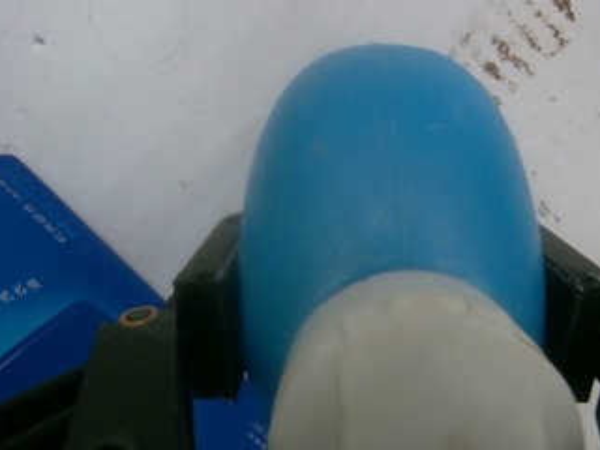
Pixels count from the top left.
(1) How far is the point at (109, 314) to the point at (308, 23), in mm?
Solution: 173 mm
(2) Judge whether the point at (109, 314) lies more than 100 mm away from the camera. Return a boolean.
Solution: true
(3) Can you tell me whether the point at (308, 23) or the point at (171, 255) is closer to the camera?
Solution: the point at (308, 23)
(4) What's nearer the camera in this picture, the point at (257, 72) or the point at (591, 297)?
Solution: the point at (591, 297)
